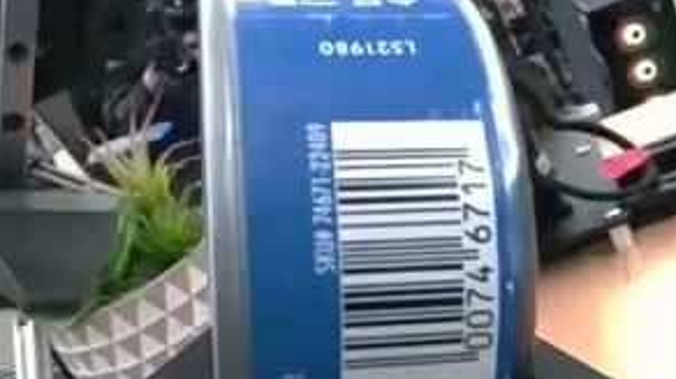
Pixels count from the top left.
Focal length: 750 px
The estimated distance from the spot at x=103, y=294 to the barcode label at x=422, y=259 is 0.372 metres.
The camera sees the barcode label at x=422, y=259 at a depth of 0.078 metres.
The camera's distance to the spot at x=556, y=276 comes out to 0.479 metres.
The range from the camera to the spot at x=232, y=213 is 0.076 metres.
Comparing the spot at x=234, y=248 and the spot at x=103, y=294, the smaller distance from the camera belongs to the spot at x=234, y=248.
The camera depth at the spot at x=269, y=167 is 0.077 metres.
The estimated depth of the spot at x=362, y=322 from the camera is 0.076 metres.
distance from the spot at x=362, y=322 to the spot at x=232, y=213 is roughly 0.017 metres
